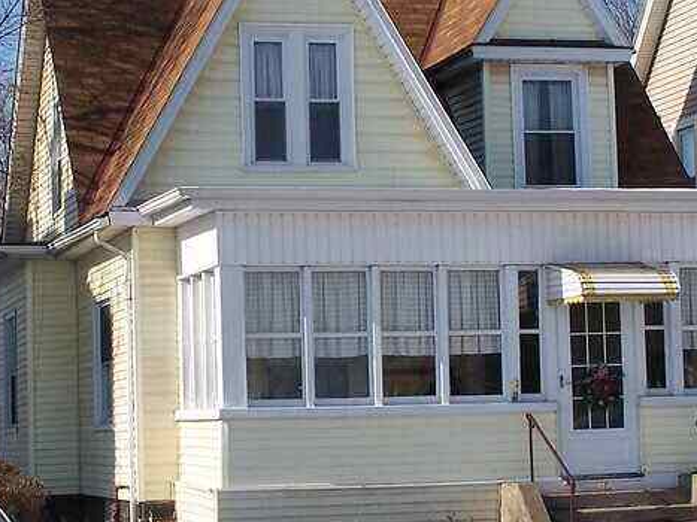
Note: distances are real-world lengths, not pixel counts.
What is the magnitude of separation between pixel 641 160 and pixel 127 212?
795cm

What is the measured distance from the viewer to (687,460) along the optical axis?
21.2 metres

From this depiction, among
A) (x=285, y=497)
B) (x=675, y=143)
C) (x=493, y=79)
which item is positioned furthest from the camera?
(x=675, y=143)

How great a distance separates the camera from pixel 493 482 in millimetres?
20466

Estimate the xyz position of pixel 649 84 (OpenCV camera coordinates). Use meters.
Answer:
(5.29, -3.10, 31.39)

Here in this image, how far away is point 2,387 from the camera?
28230 millimetres

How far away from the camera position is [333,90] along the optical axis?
2284 centimetres

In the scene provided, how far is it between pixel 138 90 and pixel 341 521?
730 centimetres

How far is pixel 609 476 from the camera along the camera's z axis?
20.9 meters

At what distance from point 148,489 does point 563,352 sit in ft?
17.2

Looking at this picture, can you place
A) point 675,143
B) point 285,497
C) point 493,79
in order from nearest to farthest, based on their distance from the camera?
point 285,497
point 493,79
point 675,143

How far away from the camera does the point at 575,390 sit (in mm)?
21051

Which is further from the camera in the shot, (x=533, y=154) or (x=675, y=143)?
(x=675, y=143)

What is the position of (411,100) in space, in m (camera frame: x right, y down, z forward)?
(0.80, -2.04, 22.86)

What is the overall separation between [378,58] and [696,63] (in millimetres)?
8656

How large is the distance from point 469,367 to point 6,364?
9.77m

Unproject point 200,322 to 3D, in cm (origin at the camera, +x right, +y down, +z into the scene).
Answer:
(-172, 72, 2101)

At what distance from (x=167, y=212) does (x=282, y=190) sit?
1676 mm

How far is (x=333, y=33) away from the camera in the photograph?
22.8 meters

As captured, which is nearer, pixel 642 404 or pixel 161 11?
pixel 642 404

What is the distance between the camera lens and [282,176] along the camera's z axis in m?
22.5

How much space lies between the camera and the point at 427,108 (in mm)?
22688

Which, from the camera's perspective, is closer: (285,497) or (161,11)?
(285,497)
